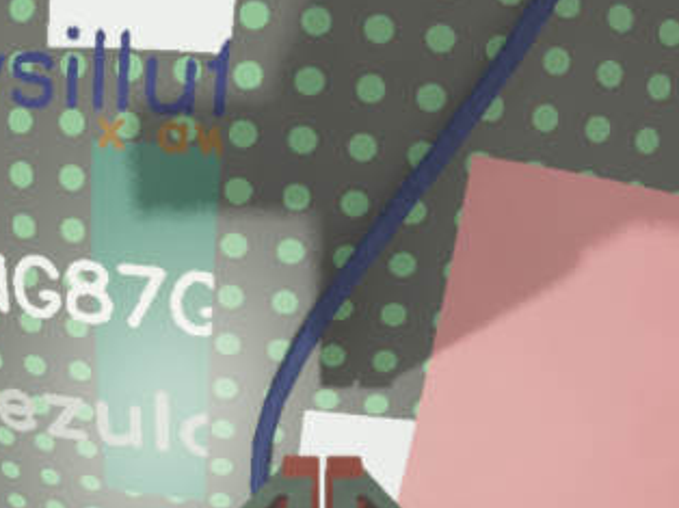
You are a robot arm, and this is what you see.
If I'm looking through this camera, how far away is the point at <398, 468>? ~132 mm
The point at <167, 409> is how far from the camera? ~126 mm
How long would a straight line from the point at <398, 468> to the point at <277, 329> be? ~40 mm
Let me know the depth of the point at <290, 59>. ~103 mm
Say which is more distant from the camera: the point at <55, 31> or the point at <65, 455>. the point at <65, 455>
i need the depth for the point at <104, 124> ~105 mm
How far away from the viewer does the point at <277, 329> sit? ~120 mm
